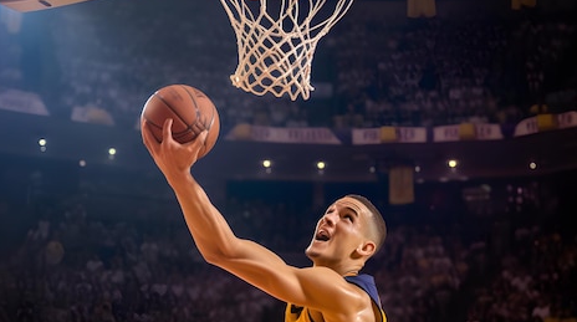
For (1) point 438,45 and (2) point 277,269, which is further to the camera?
(1) point 438,45

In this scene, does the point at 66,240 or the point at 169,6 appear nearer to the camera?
the point at 66,240

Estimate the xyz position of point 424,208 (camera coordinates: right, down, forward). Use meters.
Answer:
(2.46, 0.85, 14.10)

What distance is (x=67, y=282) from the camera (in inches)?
466

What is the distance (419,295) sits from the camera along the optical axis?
12.3 meters

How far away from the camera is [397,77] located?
14.4 m

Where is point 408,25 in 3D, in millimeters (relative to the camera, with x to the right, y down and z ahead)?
(2280, -2573, 14943)

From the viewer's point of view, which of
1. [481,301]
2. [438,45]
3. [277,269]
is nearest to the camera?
[277,269]

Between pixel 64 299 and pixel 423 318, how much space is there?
542 centimetres

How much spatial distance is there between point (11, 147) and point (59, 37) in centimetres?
213

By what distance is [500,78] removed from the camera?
1383 cm

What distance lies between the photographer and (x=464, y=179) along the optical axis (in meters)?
14.4

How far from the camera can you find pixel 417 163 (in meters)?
14.0

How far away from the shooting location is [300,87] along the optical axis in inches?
208

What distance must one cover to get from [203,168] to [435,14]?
5.38 meters

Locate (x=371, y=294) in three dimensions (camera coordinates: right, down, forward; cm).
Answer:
(33, 54, 315)

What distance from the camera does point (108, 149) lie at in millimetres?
13515

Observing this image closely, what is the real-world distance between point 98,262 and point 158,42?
4569 mm

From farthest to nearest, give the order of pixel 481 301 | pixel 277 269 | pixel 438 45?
pixel 438 45 → pixel 481 301 → pixel 277 269

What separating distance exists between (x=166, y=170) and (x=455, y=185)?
12198 millimetres

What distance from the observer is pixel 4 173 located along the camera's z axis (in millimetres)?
12935

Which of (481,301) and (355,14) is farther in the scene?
(355,14)

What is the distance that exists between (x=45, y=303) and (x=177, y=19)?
6.33 metres
